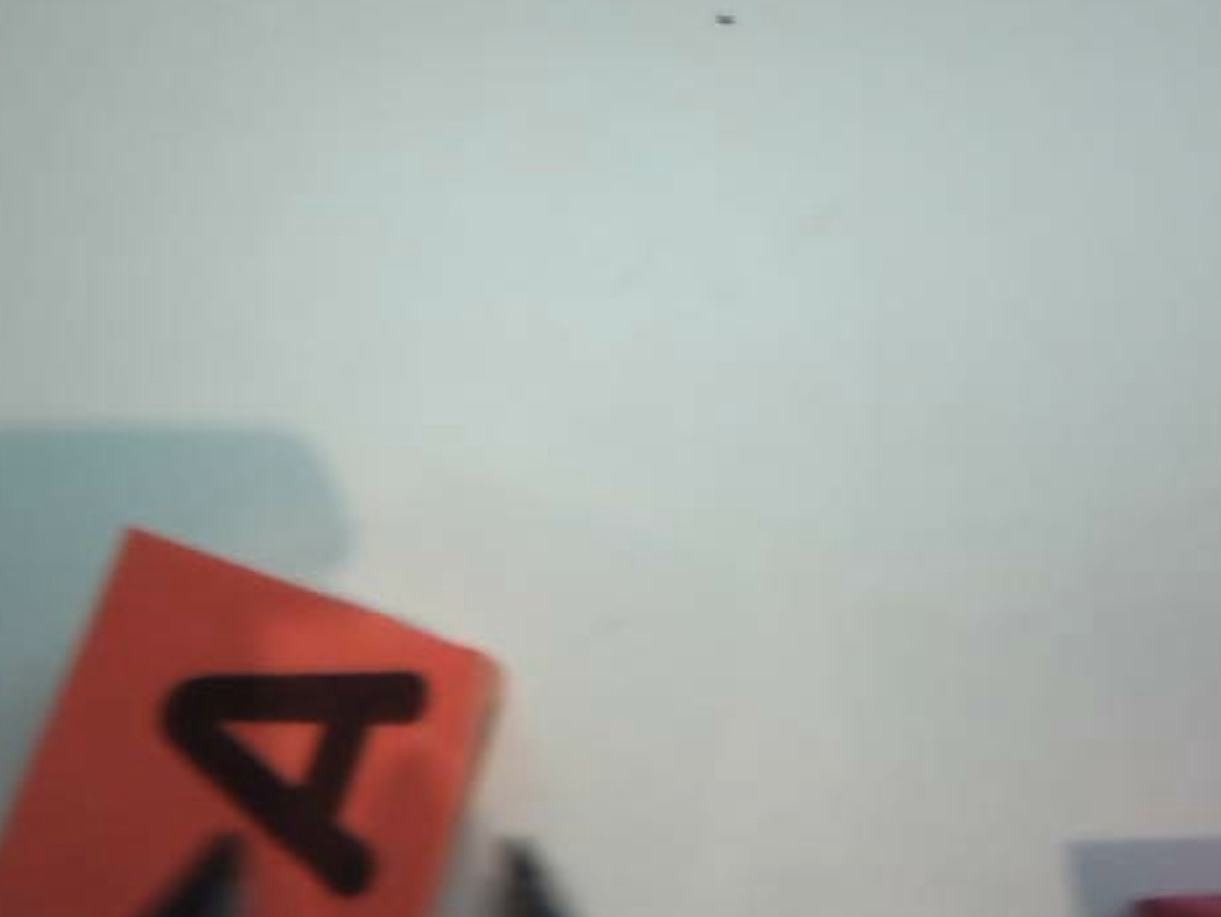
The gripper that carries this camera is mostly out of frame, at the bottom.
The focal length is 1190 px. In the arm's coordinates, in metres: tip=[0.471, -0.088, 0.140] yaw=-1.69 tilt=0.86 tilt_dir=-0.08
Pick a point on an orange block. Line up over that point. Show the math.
Orange block: pixel (231, 797)
Where the gripper would land: (419, 874)
Error right in the picture ≈ -0.022 m
Error up in the picture ≈ 0.008 m
Picture right, in the arm's axes = (cos(yaw), sin(yaw)) = (cos(-1.69), sin(-1.69)) = (-0.119, -0.993)
Picture up, in the arm's axes = (-sin(yaw), cos(yaw)) = (0.993, -0.119)
Move = error right × picture right + error up × picture up = -0.022 × (-0.119, -0.993) + 0.008 × (0.993, -0.119) = (0.011, 0.021) m
Target = tip + move = (0.471, -0.088) + (0.011, 0.021) = (0.482, -0.067) m
Distance to move = √(0.011² + 0.021²) = 0.024 m
Lined up to begin with (within 0.02 m)? 0.024 ≥ 0.02, so no
